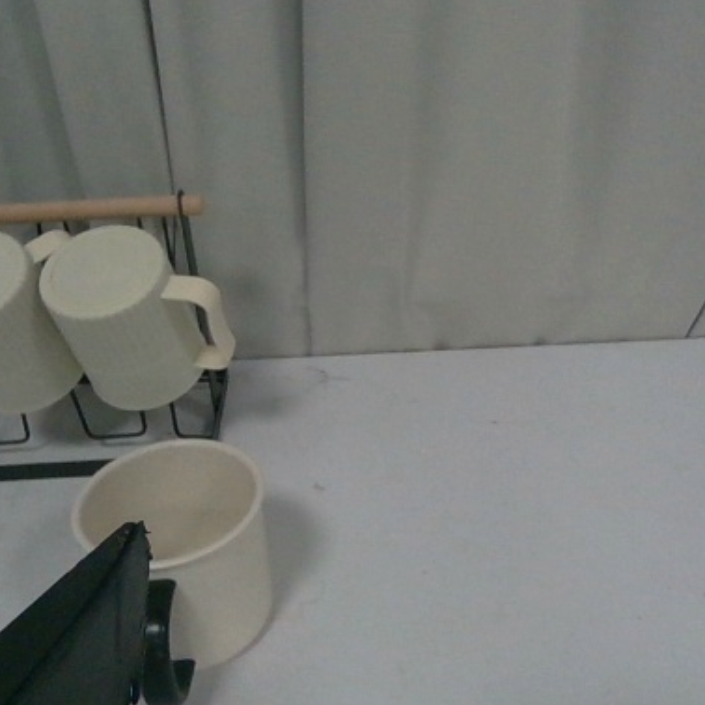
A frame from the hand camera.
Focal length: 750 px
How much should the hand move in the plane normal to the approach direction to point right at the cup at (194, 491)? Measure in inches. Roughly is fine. left by 4 in, then down by 8 in
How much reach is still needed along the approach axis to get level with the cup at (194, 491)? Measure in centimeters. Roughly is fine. 26 cm
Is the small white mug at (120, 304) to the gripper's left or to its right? left
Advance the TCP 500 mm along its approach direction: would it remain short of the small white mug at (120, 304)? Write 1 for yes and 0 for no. 0
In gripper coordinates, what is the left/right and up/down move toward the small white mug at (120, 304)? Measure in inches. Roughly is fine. left by 6 in, then down by 4 in
